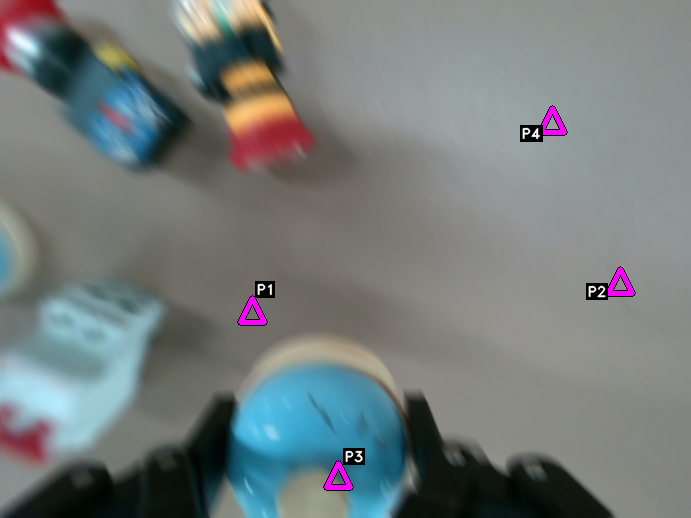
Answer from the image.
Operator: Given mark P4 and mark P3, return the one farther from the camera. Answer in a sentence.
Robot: Between mark P3 and mark P4, the one that lies farther from the camera is mark P4.
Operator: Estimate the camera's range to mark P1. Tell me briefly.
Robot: The depth at mark P1 is 233 mm.
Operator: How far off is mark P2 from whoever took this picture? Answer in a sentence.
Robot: Seen from the camera, mark P2 lies at a depth of 210 mm.
